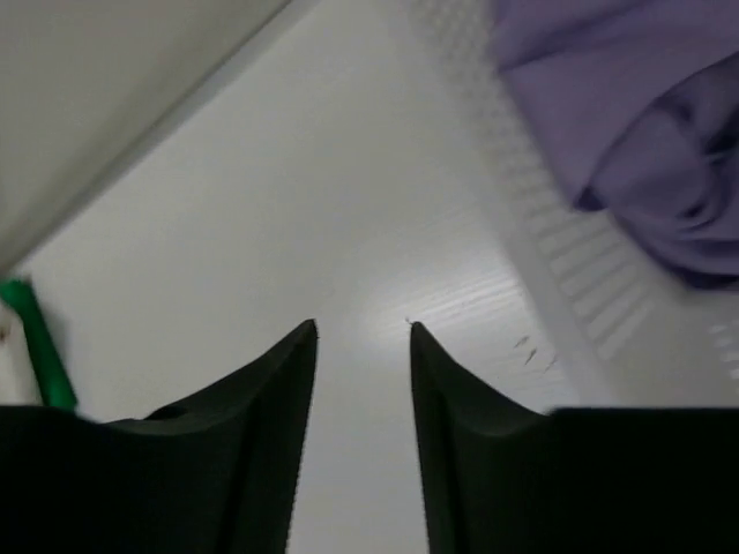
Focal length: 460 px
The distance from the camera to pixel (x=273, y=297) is 40.9 centimeters.
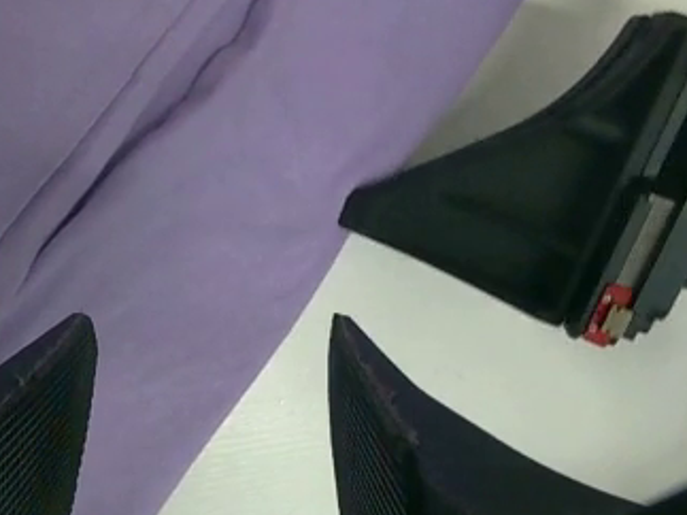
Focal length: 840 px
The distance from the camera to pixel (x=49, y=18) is 20.7 centimeters.
